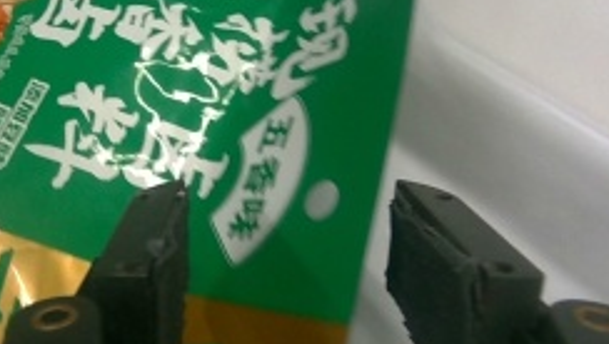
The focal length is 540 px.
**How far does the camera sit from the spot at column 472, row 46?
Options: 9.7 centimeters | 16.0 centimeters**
16.0 centimeters

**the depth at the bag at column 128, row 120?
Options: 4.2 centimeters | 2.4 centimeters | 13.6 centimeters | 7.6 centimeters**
13.6 centimeters

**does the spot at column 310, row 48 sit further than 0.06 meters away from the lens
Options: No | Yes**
Yes

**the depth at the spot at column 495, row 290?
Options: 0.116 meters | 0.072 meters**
0.072 meters

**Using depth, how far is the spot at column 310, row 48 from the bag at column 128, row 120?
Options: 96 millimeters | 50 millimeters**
50 millimeters

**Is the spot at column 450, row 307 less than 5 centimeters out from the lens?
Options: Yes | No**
No

